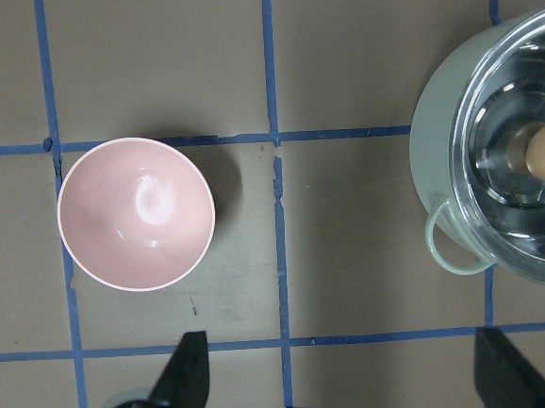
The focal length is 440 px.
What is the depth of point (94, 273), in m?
0.42
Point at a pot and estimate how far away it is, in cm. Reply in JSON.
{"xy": [507, 126], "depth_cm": 44.9}
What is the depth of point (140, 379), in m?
0.51
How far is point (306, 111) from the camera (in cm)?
47.8
